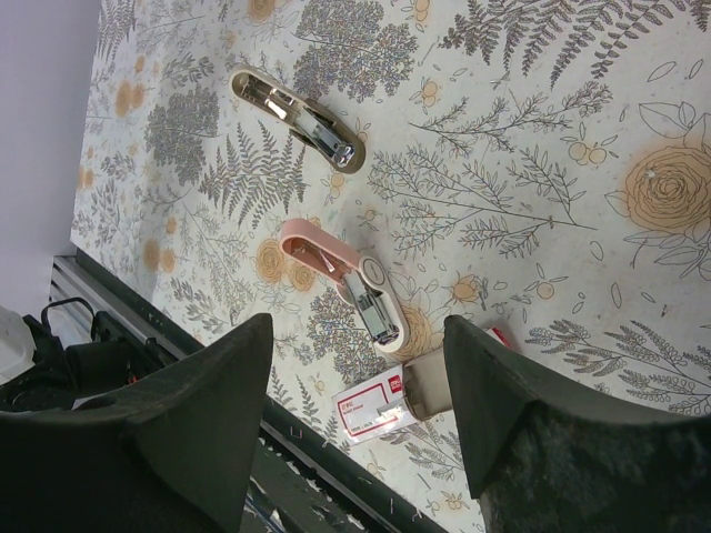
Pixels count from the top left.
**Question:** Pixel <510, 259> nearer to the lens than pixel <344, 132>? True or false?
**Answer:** True.

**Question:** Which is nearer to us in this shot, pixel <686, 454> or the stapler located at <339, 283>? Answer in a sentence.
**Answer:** Pixel <686, 454> is closer.

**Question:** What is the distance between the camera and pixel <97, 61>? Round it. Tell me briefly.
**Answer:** Looks like 0.62 meters.

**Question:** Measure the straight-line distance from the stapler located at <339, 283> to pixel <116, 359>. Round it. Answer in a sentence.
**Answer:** That's roughly 0.35 meters.

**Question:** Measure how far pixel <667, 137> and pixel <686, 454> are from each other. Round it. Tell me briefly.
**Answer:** Straight line: 0.22 meters.

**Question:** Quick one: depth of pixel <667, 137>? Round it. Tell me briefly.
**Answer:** Around 0.21 meters.

